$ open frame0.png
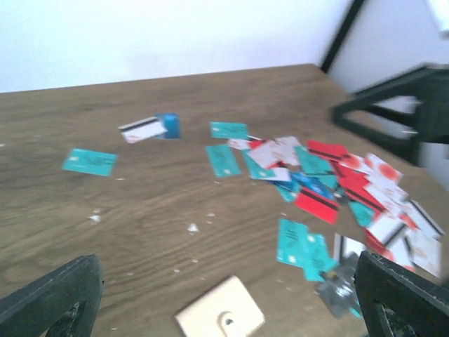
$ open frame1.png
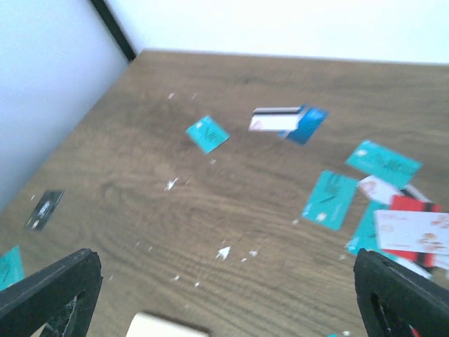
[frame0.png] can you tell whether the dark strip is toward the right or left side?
right

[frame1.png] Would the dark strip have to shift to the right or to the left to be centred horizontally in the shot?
right

